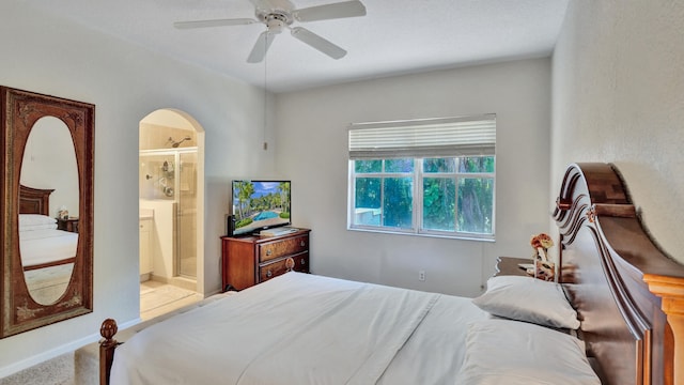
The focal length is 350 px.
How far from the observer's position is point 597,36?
1.59 meters

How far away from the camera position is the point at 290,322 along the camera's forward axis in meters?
1.88

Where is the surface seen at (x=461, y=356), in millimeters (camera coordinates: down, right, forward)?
(709, 515, 1504)

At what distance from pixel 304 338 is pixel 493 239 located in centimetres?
279

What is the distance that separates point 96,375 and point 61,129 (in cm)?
203

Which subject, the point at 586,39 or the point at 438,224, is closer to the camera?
the point at 586,39

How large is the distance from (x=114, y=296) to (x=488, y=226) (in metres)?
3.81

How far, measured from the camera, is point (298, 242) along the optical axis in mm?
4617

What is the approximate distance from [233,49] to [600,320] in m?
3.46

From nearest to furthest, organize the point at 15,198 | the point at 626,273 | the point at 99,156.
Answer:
the point at 626,273
the point at 15,198
the point at 99,156

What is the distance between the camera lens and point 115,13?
2.66 metres

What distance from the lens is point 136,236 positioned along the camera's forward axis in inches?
132

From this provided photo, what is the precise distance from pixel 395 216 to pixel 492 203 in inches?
44.2

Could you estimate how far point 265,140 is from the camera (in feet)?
16.3

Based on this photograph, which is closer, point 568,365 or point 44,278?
point 568,365

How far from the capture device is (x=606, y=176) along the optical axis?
1216mm

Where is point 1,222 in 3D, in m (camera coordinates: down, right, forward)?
(0.21, -2.38, 2.44)

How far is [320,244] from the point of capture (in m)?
4.75

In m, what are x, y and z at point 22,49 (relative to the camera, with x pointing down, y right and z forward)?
(-1.04, -2.33, 2.54)

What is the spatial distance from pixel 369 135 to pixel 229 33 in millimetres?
2037

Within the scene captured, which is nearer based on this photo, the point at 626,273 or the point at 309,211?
the point at 626,273

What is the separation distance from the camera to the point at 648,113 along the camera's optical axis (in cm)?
99

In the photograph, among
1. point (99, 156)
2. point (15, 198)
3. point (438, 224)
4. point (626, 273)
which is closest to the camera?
point (626, 273)
